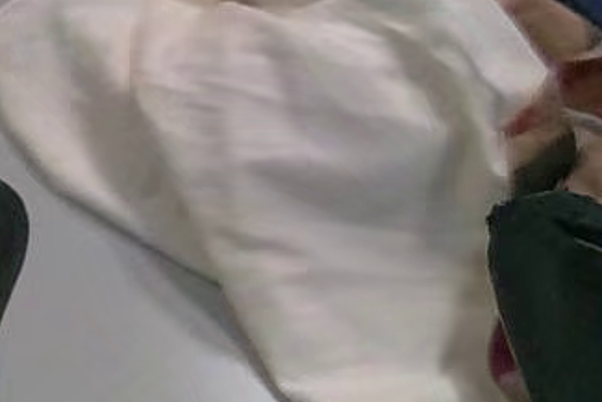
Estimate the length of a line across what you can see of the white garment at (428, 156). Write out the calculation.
Actual size ≈ 16.0 cm
Edges: (256, 351), (529, 44)
Size in the image = sqrt((529 - 256)^2 + (351 - 44)^2) = 411 px
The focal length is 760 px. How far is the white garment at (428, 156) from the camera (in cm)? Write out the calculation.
Depth = focal length * actual size / size in the image = 760 * 16.0 / 411 = 29.6 cm
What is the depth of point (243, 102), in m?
0.324
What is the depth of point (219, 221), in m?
0.305
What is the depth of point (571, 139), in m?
0.267
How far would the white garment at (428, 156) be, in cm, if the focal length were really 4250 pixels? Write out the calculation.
Depth = focal length * actual size / size in the image = 4250 * 16.0 / 411 = 165.5 cm
